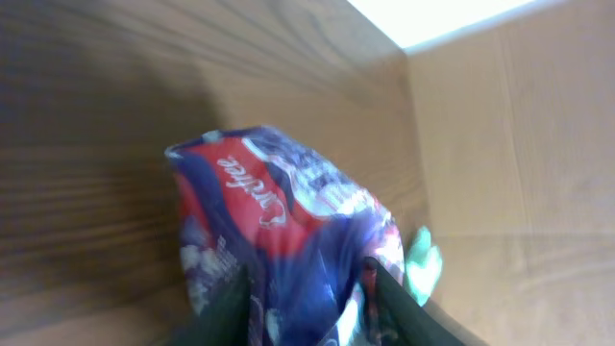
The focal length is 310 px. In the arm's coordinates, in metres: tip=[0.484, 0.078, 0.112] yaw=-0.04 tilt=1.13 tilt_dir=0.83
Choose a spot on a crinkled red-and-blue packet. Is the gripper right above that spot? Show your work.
Crinkled red-and-blue packet: pixel (279, 211)
Spot straight below the gripper: (304, 286)
Offset right in the image ≈ -0.008 m
Offset up in the image ≈ 0.022 m
Image right, in the arm's axes = (cos(yaw), sin(yaw)) = (cos(-0.04), sin(-0.04)) = (0.999, -0.040)
Image up, in the arm's axes = (-sin(yaw), cos(yaw)) = (0.040, 0.999)
Move = offset right × image right + offset up × image up = -0.008 × (0.999, -0.040) + 0.022 × (0.040, 0.999) = (-0.007, 0.022) m
New position = tip + move = (0.484, 0.078) + (-0.007, 0.022) = (0.477, 0.100) m
Distance to move = √((-0.007)² + 0.022²) = 0.023 m
Lined up (within 0.02 m)? 0.023 ≥ 0.02, so no
